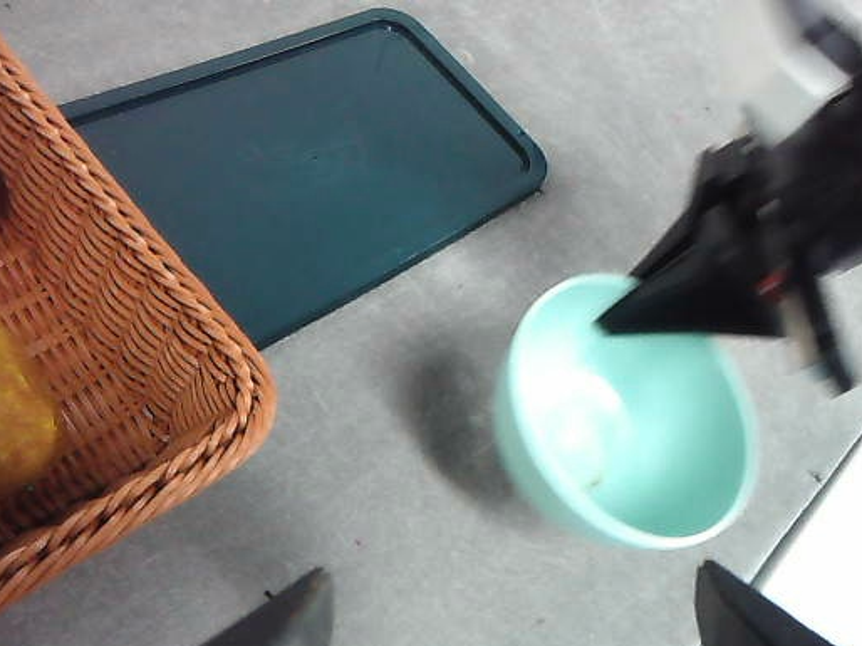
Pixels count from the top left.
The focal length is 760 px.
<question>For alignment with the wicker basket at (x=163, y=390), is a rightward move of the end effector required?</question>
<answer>no</answer>
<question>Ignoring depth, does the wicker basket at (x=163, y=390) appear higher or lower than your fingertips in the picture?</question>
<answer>higher</answer>
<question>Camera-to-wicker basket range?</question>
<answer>32.0 cm</answer>
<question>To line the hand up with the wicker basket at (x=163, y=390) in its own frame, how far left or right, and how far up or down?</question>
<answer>left 14.9 cm / down 3.6 cm</answer>
